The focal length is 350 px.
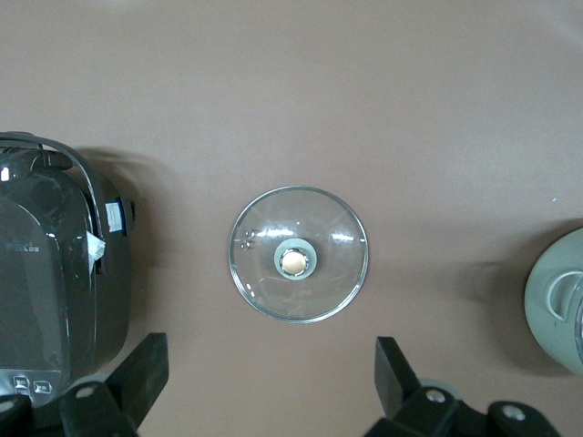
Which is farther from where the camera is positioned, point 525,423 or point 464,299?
point 464,299

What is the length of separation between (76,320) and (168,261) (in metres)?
0.182

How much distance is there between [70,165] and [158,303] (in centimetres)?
27.8

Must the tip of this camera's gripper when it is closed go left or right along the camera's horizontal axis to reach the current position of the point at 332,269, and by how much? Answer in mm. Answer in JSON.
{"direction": "right", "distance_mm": 77}

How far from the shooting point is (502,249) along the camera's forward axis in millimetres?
589

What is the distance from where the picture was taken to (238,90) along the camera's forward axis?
59.5 cm

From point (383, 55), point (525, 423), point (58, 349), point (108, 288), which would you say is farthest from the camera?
point (383, 55)

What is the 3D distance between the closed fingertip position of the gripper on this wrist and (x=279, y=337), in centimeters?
48.9

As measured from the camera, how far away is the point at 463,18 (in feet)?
1.835

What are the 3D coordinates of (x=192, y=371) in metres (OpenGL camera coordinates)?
(-0.188, -0.277, -0.650)

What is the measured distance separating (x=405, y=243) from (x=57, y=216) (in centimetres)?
52.2

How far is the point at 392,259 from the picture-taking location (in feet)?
1.981

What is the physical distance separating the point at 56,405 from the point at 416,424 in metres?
0.106

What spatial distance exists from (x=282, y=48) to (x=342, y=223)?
0.308 m

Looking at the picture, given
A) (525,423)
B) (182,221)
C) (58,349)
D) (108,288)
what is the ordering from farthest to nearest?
(182,221) > (108,288) > (58,349) > (525,423)

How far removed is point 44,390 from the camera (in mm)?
471

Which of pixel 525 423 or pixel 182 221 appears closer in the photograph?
pixel 525 423

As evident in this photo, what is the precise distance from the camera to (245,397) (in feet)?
2.123

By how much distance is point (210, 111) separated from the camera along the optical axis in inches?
23.66

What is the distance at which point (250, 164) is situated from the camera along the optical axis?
605 millimetres

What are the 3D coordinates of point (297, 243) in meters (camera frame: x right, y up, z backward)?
(0.005, -0.035, -0.582)

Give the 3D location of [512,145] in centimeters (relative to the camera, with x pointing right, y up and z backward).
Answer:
(35.6, 12.6, -57.2)

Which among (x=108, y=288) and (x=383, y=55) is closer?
(x=108, y=288)

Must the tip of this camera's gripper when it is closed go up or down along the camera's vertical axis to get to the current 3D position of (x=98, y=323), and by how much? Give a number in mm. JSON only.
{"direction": "down", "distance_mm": 87}

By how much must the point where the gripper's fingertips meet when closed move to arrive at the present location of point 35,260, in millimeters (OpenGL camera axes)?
(-321, 13, -284)

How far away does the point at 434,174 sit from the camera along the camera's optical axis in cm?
58.5

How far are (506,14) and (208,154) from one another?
0.533 metres
